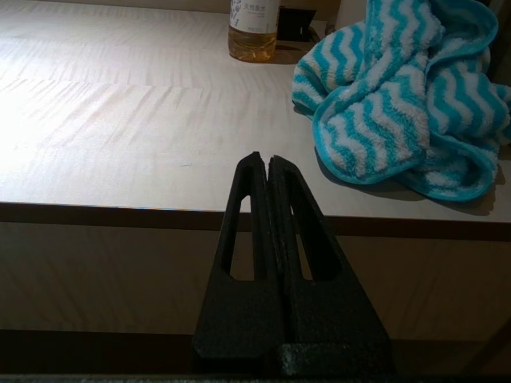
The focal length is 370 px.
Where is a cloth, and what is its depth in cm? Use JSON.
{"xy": [415, 119], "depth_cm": 27.7}
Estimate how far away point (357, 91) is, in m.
0.315
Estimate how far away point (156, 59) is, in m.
0.488
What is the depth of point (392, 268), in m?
0.306
